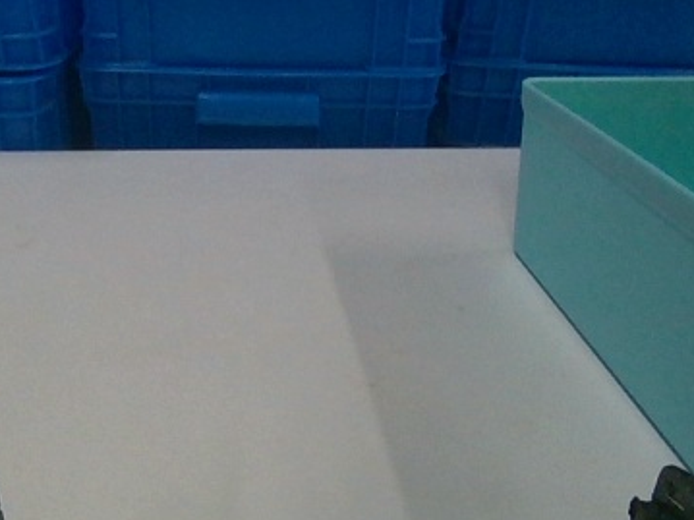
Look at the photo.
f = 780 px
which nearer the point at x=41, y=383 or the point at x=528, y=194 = point at x=41, y=383
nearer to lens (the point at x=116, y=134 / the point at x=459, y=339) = point at x=459, y=339
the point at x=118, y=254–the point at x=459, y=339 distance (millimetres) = 209
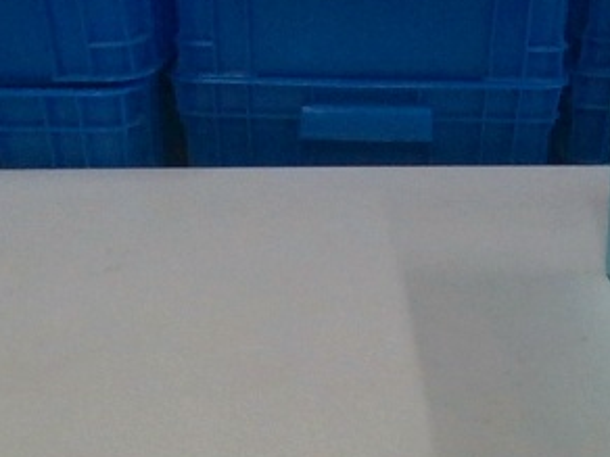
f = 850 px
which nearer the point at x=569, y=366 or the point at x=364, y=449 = point at x=364, y=449
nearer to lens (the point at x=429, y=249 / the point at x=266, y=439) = point at x=266, y=439
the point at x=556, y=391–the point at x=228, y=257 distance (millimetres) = 217
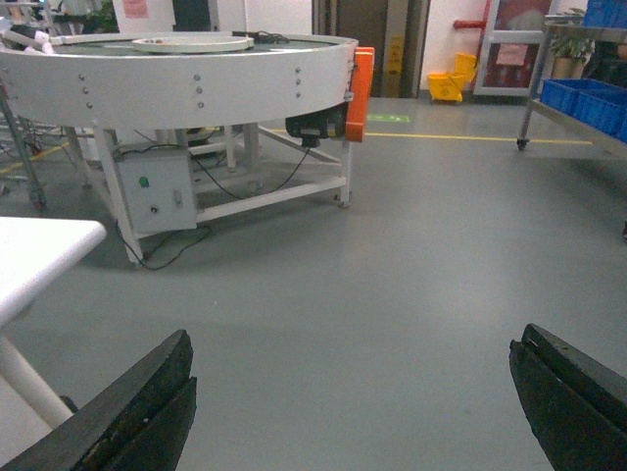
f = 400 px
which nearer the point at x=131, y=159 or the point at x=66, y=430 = point at x=66, y=430
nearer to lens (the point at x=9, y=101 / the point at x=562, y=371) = point at x=562, y=371
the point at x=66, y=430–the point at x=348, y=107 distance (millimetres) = 1950
